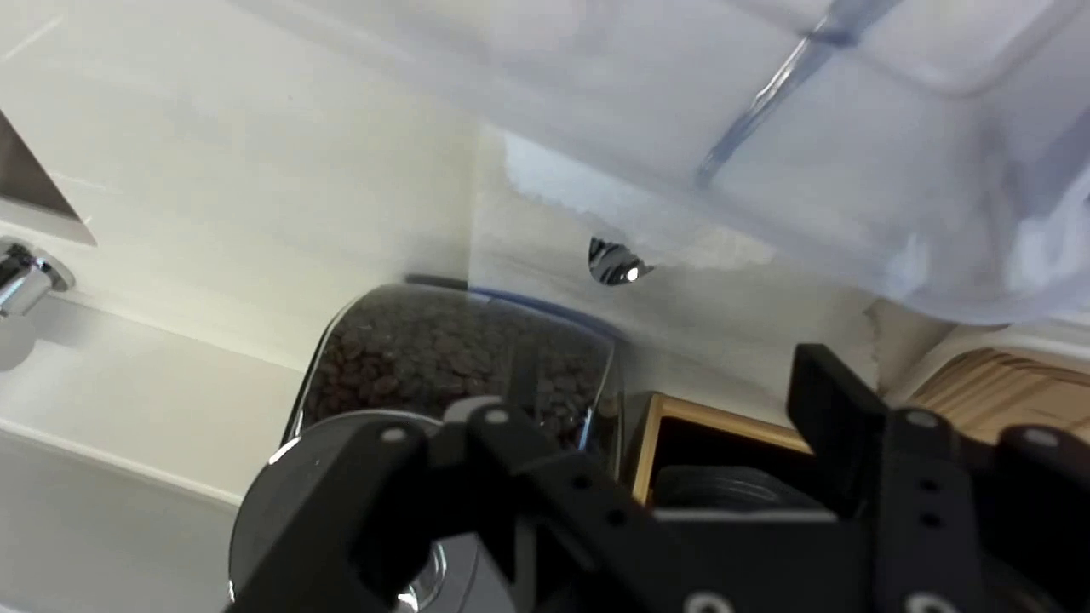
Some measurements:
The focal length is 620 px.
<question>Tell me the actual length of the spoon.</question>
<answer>Approximately 0.027 metres.</answer>
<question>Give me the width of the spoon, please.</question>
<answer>Approximately 0.019 metres.</answer>
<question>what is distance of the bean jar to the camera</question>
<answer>Approximately 0.274 metres.</answer>
